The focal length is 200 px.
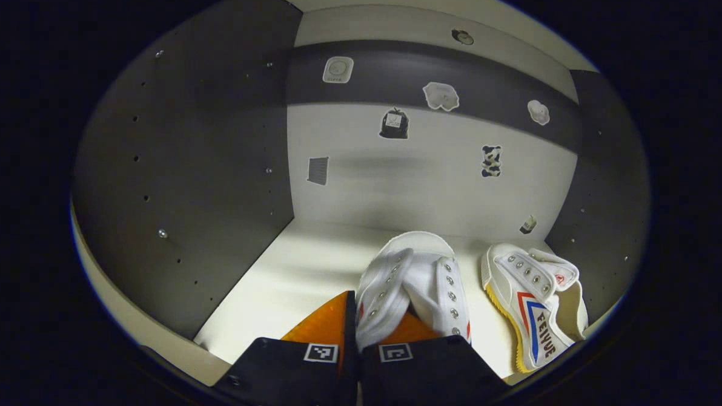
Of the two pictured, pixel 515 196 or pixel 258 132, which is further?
pixel 515 196

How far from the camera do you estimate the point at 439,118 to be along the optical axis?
21.0cm

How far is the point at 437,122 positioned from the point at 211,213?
0.276 metres

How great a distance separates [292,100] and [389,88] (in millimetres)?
133

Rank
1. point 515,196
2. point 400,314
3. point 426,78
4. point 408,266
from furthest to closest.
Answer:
point 515,196
point 426,78
point 408,266
point 400,314

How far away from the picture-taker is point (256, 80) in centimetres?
15.2

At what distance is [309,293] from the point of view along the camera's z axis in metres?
0.181

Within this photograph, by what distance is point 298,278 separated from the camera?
19.9 centimetres

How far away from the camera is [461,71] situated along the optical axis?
0.544ft

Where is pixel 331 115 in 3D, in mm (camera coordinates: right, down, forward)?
(-39, -132, 230)

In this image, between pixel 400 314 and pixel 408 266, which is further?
pixel 408 266

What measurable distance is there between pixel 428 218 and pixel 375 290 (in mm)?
195

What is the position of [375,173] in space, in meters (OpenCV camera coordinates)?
(0.021, -0.047, 0.265)

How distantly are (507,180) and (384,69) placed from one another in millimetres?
246

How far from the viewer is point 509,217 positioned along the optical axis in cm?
26.0

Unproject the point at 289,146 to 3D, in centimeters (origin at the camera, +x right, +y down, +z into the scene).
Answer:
(-10.5, -9.6, 26.1)

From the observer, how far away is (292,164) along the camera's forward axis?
0.275m

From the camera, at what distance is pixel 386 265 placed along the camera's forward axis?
0.146 m

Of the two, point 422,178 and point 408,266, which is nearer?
point 408,266

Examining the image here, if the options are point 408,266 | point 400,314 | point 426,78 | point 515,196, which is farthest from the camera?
point 515,196

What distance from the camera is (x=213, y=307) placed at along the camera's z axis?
0.414ft

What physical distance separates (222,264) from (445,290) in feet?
0.662

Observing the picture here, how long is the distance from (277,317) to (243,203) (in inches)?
5.61
